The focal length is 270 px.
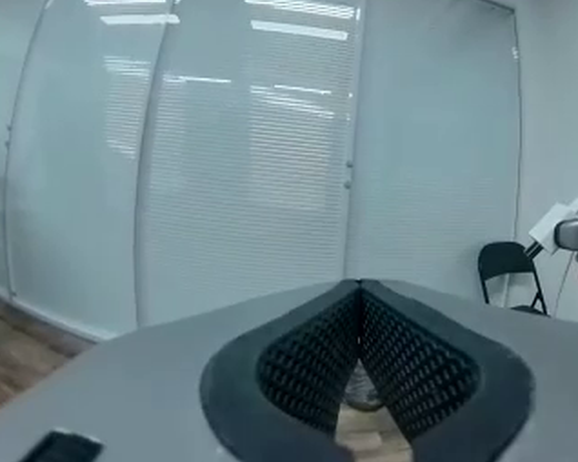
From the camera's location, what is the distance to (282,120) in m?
1.329

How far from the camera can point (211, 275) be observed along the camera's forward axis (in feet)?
4.998

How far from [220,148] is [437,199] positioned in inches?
46.98

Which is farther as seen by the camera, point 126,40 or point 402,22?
point 126,40

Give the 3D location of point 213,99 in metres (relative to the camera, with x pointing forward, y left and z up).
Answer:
(1.331, 0.420, 0.658)

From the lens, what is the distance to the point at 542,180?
1.273 meters

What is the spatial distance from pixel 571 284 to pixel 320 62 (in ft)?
6.452

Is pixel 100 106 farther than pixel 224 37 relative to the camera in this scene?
Yes

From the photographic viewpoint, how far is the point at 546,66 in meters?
1.100

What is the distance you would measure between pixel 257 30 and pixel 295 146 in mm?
686

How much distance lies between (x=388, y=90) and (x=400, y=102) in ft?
0.330

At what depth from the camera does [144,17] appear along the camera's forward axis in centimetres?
125.8

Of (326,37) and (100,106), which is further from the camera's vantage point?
(100,106)

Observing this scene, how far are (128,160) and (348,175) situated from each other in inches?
46.88

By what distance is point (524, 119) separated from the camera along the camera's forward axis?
1205 millimetres

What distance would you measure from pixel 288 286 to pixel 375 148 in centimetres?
85.9

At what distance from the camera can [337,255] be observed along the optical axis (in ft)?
4.766

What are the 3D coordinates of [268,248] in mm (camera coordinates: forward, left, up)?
(1470, 107, -89)

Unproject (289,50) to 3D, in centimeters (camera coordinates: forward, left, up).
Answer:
(124.6, 3.4, 93.7)

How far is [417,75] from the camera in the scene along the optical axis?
122.3 centimetres

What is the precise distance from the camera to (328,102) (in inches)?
50.86
